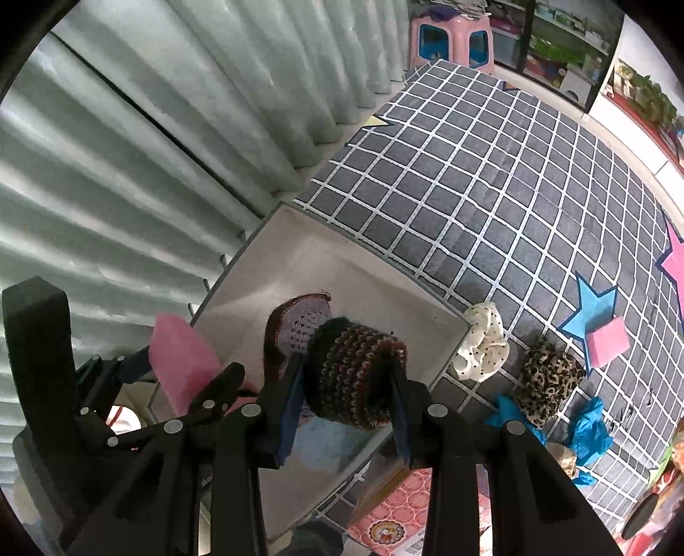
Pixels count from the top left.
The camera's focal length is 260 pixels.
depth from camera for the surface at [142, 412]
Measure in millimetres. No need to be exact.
555 mm
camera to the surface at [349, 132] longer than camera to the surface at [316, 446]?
yes
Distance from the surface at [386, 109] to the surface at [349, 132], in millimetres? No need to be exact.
797 mm
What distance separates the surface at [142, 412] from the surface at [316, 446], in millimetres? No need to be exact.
702 mm
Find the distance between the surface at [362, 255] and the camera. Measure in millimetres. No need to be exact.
236 mm
